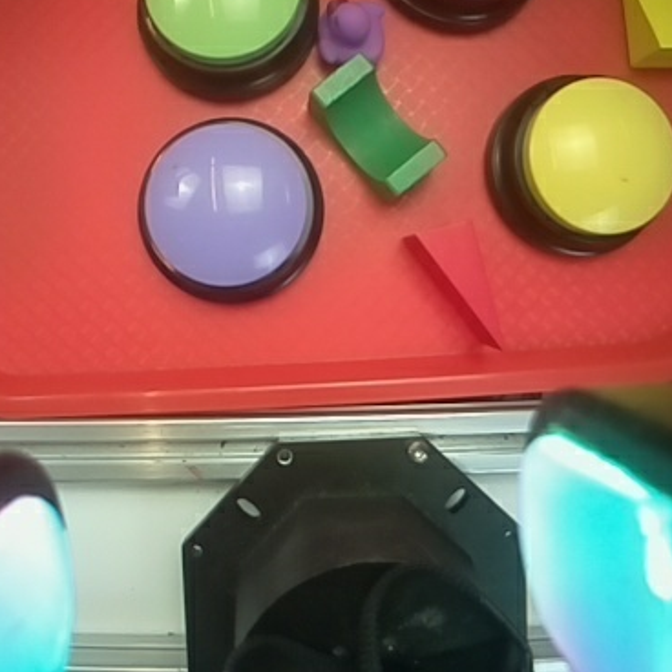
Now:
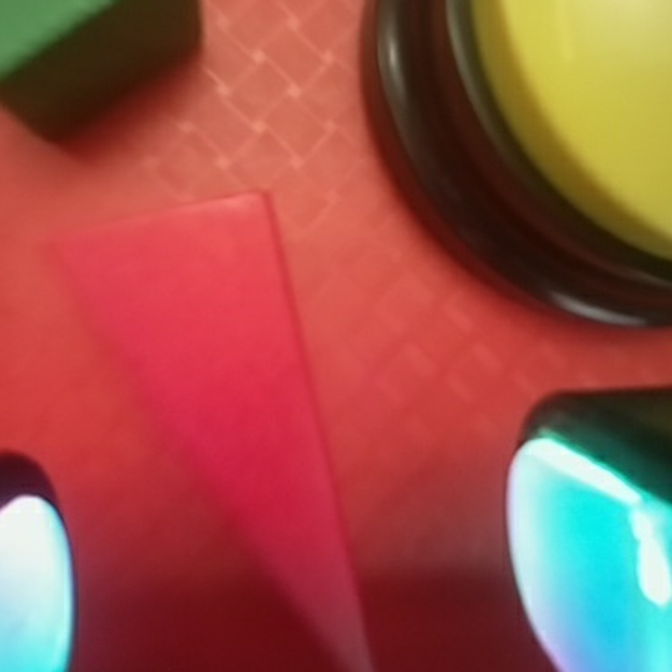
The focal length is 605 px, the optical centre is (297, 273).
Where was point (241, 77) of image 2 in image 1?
[444, 177]
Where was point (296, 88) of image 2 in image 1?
[462, 179]
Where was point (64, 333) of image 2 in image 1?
[392, 264]
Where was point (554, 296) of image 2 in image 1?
[552, 247]
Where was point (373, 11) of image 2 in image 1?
[489, 155]
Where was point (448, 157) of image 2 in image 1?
[516, 204]
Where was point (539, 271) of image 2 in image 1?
[547, 238]
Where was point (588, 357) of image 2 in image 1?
[567, 268]
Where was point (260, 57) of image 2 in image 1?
[450, 169]
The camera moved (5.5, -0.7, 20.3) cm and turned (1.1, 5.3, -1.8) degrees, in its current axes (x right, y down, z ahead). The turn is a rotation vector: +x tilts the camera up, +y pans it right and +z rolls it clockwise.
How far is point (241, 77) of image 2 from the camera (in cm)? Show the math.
Match in image 1: (444, 177)
Lens distortion: small
Without the rotation = (444, 177) rotated by (-1.1, -5.3, 1.8) degrees = (388, 194)
Disparity in x = 388 - 241 = 147 px
Pixels from centre = 388 - 297 = 91 px
Depth = (focal length * move right - pixels from centre * move ahead) / disparity = (605 * 5.5 - 91 * 20.3) / 147 = (3327.5 - 1847.3) / 147 = 1480.2 / 147 = 10.1 cm
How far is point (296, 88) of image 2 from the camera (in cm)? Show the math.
Match in image 1: (462, 179)
Lens distortion: small
Without the rotation = (462, 179) rotated by (-1.1, -5.3, 1.8) degrees = (405, 197)
Disparity in x = 405 - 296 = 109 px
Pixels from centre = 405 - 297 = 108 px
Depth = (focal length * move right - pixels from centre * move ahead) / disparity = (605 * 5.5 - 108 * 20.3) / 109 = (3327.5 - 2192.4) / 109 = 1135.1 / 109 = 10.4 cm
